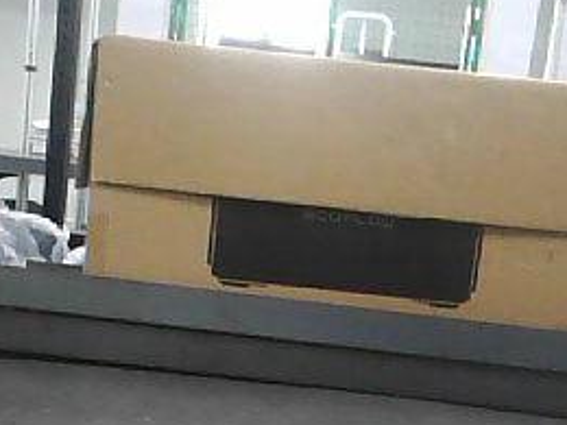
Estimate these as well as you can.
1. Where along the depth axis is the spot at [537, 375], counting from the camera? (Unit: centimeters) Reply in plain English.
It's about 91.5 cm away.
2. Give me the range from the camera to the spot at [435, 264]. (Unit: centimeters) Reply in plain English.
Depth: 94.4 cm.
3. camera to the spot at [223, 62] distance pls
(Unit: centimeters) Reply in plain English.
About 94.0 cm from the camera.
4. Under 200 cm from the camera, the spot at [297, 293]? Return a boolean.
True
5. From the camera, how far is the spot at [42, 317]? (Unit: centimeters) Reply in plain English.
It's 93.3 cm away.
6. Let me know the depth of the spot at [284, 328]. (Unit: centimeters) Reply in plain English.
Estimated at 92.0 cm.
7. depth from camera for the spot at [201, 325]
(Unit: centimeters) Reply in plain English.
It's about 92.3 cm away.
